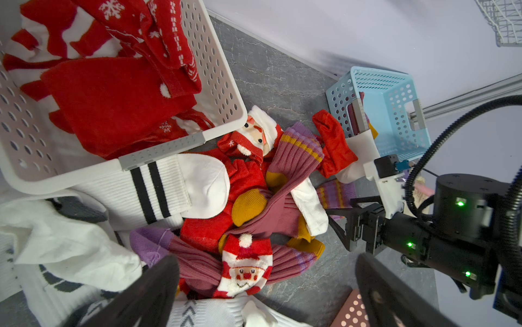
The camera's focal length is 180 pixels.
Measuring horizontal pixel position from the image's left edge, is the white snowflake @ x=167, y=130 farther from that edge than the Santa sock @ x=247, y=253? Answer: No.
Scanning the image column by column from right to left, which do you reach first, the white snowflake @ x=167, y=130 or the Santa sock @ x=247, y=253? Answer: The Santa sock.
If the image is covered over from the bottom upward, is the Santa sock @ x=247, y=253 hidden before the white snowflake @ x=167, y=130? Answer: Yes.
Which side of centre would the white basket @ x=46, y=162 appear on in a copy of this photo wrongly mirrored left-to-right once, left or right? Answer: Right.
